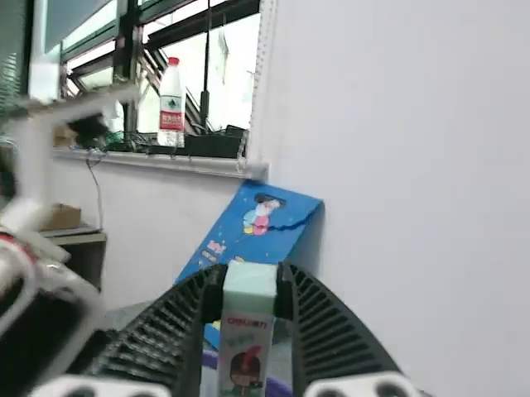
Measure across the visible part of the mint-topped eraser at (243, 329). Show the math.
Real span: about 1.7 cm
Opposite edges: (220, 328), (273, 332)
Apparent span = sqrt((273 - 220)^2 + (332 - 328)^2) = 53 px
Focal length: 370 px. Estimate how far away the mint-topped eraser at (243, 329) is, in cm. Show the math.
Depth = focal length * real span / apparent span = 370 * 1.7 / 53 = 11.9 cm
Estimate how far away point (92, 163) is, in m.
1.236
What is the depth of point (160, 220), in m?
0.934
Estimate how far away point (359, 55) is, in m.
0.545
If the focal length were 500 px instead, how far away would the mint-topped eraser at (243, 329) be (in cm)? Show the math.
Depth = focal length * real span / apparent span = 500 * 1.7 / 53 = 16.0 cm
